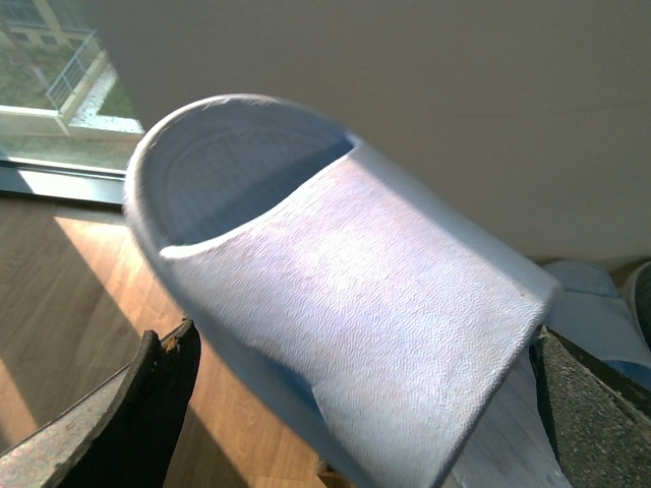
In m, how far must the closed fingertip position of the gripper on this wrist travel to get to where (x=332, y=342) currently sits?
0.008

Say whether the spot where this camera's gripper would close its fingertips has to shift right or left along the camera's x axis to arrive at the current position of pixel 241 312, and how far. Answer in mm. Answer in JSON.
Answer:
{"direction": "left", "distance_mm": 32}

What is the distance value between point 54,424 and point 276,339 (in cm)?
5.4

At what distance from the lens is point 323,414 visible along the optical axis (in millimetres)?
103

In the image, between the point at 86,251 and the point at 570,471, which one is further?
the point at 86,251

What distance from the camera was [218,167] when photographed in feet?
0.55

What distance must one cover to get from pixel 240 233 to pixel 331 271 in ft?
0.10

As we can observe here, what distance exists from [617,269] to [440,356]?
433mm

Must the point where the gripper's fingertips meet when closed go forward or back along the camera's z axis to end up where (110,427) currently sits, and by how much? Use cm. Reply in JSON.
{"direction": "back", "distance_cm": 3.7}

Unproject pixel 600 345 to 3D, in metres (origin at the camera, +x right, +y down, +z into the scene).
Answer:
(0.237, 0.082, 0.346)

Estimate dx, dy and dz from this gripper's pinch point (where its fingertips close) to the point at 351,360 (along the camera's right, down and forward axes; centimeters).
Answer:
(-0.2, 0.6, 0.0)

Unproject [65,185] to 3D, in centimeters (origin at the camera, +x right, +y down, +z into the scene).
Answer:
(-64.7, -16.0, 100.3)

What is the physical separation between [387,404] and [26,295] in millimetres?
1026

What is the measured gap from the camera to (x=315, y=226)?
0.12 metres

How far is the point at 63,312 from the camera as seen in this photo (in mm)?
859

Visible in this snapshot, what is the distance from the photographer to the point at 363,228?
121 mm

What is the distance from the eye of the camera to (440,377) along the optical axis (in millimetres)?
96

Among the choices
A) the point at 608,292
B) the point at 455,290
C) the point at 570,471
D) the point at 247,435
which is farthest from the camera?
the point at 247,435

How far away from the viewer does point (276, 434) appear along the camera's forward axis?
749 millimetres

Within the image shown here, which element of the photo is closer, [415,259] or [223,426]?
[415,259]

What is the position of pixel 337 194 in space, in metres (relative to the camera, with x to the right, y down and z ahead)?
(0.004, -0.017, 0.128)

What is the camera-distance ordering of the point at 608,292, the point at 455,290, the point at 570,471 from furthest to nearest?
the point at 608,292 → the point at 455,290 → the point at 570,471

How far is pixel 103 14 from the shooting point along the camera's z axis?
10.35 inches

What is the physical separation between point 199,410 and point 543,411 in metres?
0.78

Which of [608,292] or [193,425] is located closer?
[608,292]

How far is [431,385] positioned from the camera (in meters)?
0.10

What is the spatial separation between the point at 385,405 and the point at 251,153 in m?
0.12
